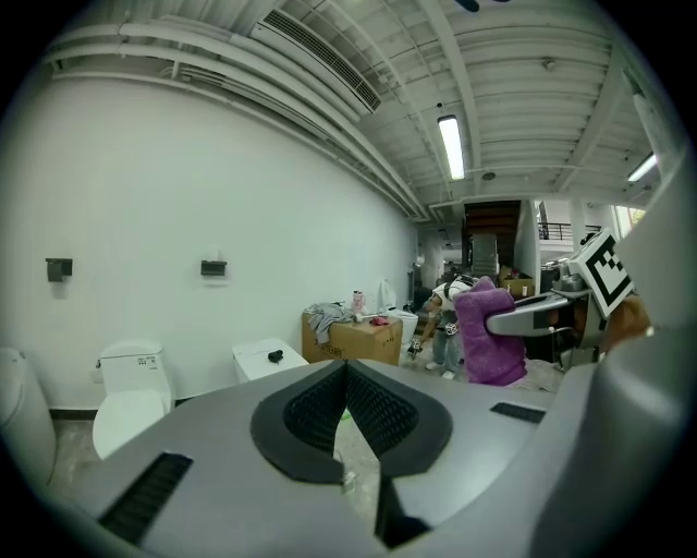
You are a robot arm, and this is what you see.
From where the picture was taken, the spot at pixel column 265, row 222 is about 1.20 meters away.
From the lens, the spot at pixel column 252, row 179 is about 1.07 meters away.
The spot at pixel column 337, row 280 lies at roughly 1.87 meters from the camera.
